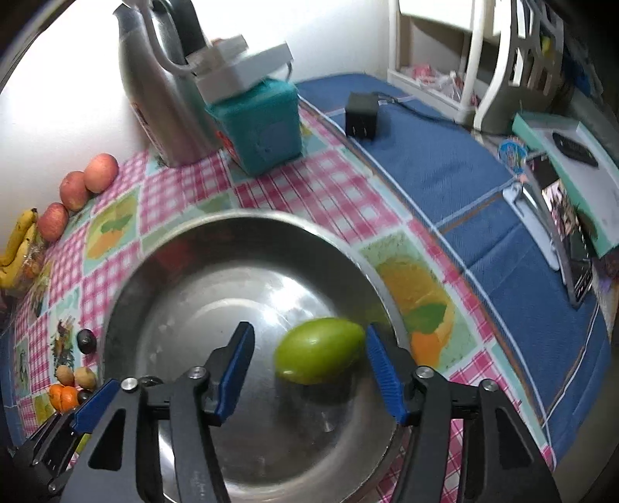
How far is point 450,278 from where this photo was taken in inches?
6.47

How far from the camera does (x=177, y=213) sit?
22.9 cm

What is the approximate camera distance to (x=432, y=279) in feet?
0.545

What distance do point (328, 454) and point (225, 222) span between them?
0.182 metres

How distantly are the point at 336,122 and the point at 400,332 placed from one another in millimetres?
277

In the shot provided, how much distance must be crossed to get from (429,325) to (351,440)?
0.314 feet

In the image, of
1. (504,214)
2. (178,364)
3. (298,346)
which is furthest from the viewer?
(504,214)

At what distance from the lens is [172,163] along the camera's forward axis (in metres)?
0.266

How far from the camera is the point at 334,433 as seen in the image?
4.92 inches

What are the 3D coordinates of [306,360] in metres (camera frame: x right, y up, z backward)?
(-0.001, -0.049, -0.117)

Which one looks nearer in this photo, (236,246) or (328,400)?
(328,400)

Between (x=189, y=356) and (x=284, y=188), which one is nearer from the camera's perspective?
(x=189, y=356)

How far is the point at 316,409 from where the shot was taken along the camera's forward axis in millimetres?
135

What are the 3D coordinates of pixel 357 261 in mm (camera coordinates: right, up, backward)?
(30, 3, -144)

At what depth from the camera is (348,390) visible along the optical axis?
0.449ft

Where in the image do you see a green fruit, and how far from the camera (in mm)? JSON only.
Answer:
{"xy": [319, 350], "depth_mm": 119}

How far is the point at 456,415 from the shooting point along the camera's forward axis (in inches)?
2.41

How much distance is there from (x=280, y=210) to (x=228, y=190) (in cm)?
7.0
